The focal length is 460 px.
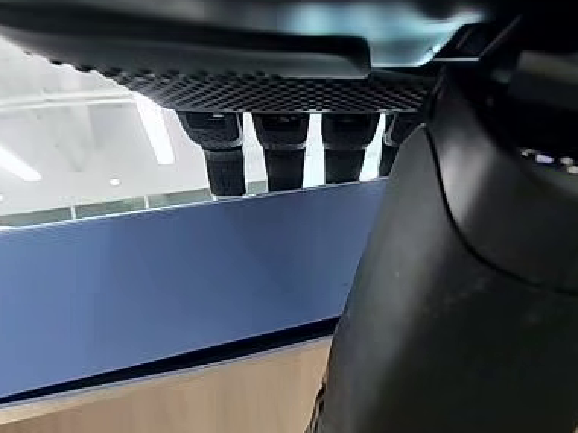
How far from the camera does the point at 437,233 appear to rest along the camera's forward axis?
2.38 inches

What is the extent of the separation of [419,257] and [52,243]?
87 mm

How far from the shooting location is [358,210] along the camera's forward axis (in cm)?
12.5

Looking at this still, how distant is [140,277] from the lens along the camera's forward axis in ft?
0.365

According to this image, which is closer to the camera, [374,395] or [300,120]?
[374,395]

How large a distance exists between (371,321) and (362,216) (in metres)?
0.054

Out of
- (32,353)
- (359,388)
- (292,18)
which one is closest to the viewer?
(292,18)

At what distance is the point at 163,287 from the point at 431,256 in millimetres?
70

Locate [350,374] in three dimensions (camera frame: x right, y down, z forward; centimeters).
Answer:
(1.1, 2.7, 8.0)

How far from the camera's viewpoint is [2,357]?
110 mm

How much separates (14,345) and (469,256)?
0.103m

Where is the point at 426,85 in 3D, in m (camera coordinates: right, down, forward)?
(0.024, -0.022, 0.076)

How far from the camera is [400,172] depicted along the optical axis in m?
0.069

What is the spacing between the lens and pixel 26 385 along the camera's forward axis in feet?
0.365

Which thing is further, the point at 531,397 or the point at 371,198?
the point at 371,198

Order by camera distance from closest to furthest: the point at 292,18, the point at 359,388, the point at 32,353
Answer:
1. the point at 292,18
2. the point at 359,388
3. the point at 32,353

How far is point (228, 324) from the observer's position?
10.8 cm

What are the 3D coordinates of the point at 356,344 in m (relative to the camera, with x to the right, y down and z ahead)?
(0.011, 0.021, 0.078)

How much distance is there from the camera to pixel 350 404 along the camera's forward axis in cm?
7.9

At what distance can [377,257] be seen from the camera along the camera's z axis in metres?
0.071

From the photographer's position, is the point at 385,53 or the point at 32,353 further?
the point at 32,353

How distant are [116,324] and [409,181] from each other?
0.255 ft
